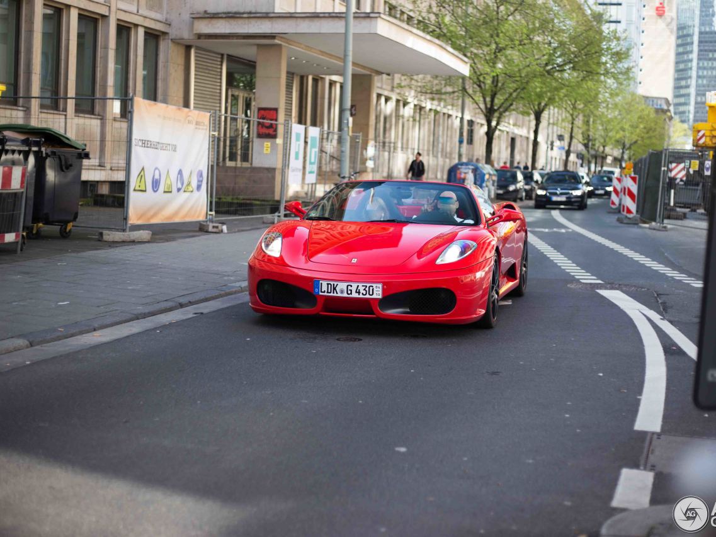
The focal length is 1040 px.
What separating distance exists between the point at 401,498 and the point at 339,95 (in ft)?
124

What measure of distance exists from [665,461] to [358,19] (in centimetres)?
2441

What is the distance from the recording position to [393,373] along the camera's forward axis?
6604mm

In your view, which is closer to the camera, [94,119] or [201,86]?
[94,119]

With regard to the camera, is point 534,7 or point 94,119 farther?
point 534,7

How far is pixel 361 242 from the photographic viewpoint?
838 cm

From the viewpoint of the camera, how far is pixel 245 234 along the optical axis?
1792 centimetres

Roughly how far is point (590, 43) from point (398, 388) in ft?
148

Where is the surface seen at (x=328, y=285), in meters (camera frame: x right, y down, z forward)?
(-0.23, 0.13, 7.95)

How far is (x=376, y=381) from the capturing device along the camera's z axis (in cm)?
634

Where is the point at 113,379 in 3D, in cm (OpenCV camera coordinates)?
(-145, 66, 617)

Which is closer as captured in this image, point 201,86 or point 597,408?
point 597,408

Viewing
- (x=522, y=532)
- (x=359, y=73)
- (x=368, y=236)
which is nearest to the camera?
(x=522, y=532)

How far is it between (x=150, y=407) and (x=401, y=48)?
2627 cm

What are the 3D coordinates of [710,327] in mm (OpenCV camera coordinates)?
(1103, 185, 3239)

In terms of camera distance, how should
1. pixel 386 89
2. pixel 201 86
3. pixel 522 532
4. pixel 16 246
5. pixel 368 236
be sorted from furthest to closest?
pixel 386 89, pixel 201 86, pixel 16 246, pixel 368 236, pixel 522 532

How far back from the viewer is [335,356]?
23.5ft

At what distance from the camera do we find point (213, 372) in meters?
6.48

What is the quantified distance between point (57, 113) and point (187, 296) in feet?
47.5

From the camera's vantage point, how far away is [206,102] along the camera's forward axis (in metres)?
31.4

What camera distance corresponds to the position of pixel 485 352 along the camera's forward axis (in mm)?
7547

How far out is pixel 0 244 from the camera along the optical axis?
1330cm

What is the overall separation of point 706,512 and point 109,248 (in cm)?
1095
